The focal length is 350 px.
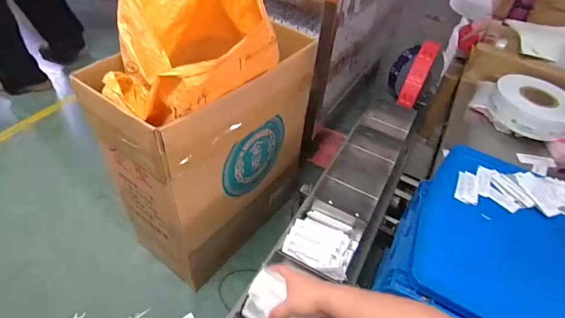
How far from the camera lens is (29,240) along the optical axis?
104.8 centimetres

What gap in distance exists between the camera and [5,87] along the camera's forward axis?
152.0cm

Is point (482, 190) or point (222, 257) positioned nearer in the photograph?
point (482, 190)

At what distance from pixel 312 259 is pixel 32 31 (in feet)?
6.212

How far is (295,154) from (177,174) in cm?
47.2

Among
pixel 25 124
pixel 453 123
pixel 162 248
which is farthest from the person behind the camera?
pixel 25 124

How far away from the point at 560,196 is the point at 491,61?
21.65 inches

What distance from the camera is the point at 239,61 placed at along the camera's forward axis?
652 millimetres

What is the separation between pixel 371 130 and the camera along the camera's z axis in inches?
42.74

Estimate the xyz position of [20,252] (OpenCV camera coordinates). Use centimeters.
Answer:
(-75.5, 27.0, 101.3)

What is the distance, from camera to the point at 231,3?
80.3cm

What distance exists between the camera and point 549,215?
0.742m

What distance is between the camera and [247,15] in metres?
0.776

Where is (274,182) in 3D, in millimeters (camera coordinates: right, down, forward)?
(-25, 71, 1059)

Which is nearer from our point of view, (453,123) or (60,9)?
(453,123)

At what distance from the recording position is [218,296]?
0.976 metres

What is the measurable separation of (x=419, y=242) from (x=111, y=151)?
30.63 inches

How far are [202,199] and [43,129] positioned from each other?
116.6 centimetres

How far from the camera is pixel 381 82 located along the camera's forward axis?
204.5 cm

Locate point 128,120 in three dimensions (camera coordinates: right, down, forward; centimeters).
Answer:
(-26.9, -6.8, 61.2)

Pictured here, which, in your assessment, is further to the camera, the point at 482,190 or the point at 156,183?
the point at 482,190

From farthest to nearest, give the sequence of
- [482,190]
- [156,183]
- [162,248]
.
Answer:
[162,248] > [482,190] > [156,183]

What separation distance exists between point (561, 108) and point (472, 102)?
0.222 meters
